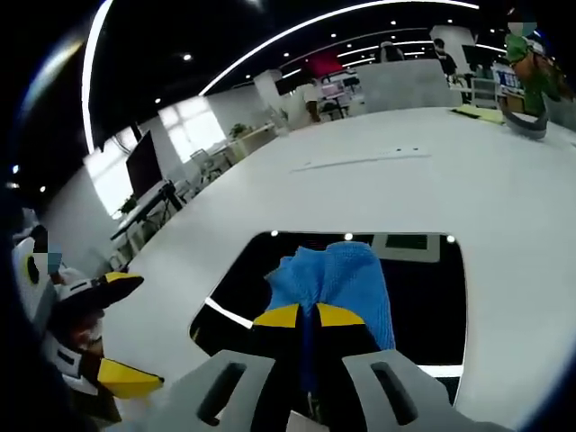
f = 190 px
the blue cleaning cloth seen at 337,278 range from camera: 11.9 centimetres
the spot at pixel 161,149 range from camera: 335.5 centimetres
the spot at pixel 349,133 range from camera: 50.3 centimetres
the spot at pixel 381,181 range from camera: 24.2 centimetres
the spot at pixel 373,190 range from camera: 23.3 centimetres
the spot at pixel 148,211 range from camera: 53.8 centimetres
